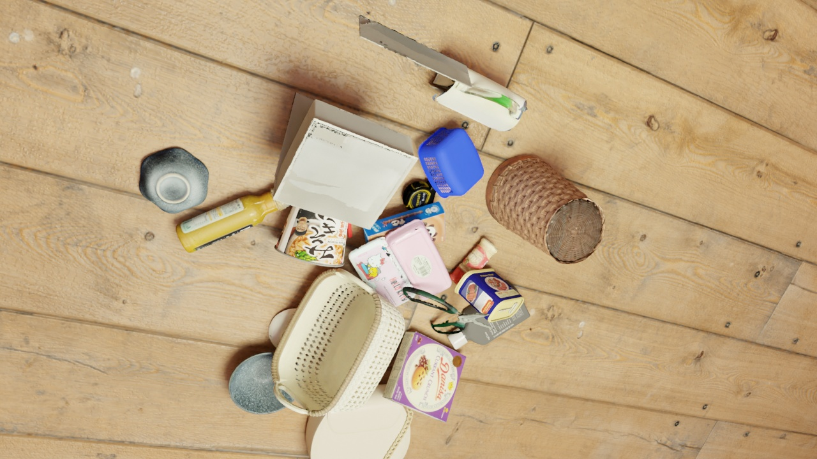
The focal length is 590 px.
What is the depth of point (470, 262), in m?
1.15
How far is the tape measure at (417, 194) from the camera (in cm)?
108.8
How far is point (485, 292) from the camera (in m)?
1.12
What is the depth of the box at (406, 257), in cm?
109.8
